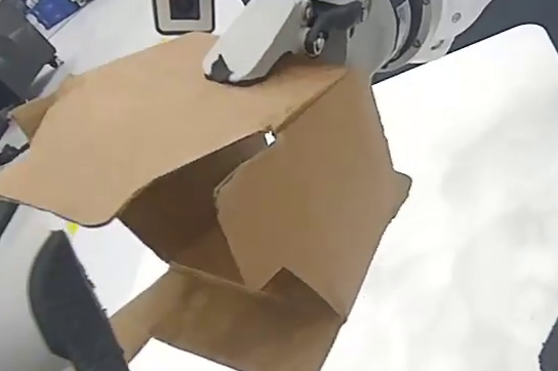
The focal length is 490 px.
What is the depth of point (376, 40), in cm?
25.2
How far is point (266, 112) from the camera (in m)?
0.162
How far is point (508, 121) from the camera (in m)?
0.526
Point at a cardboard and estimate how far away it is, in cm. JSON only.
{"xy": [266, 193], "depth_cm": 15.2}
